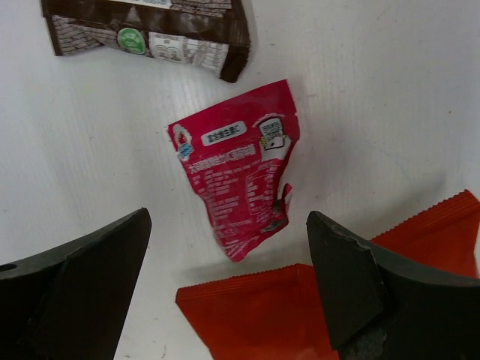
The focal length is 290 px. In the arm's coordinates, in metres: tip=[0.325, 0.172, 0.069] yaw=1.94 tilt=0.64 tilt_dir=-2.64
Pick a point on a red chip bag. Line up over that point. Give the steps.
Red chip bag: at (234, 146)
Spot straight below the gripper: (235, 198)
Error right in the picture ≈ -0.001 m
Error up in the picture ≈ 0.030 m
Picture right, in the arm's axes = (cos(yaw), sin(yaw)) = (cos(1.94), sin(1.94)) = (-0.361, 0.933)
Picture up, in the arm's axes = (-sin(yaw), cos(yaw)) = (-0.933, -0.361)
Move = error right * picture right + error up * picture up = -0.001 * (-0.361, 0.933) + 0.030 * (-0.933, -0.361) = (-0.028, -0.012) m
Target = tip + move = (0.325, 0.172) + (-0.028, -0.012) = (0.297, 0.160) m
Length of the move = sqrt((-0.028)^2 + (-0.012)^2) = 0.030 m
Lined up before the move (within 0.02 m)? 0.030 >= 0.02, so no
